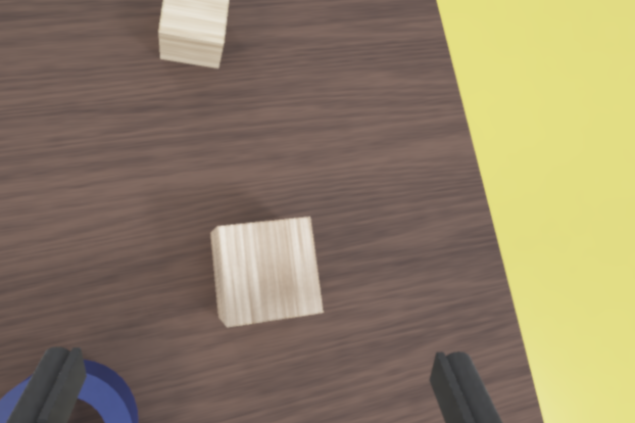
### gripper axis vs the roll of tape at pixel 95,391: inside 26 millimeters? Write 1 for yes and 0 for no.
0

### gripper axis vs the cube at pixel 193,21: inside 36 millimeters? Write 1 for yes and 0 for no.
0

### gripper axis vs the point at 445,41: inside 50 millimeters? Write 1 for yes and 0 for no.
0

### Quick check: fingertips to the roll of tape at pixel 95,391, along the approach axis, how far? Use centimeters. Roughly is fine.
2 centimeters

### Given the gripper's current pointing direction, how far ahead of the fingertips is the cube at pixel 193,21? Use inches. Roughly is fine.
4 inches

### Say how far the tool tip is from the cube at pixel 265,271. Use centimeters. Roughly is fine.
4 centimeters

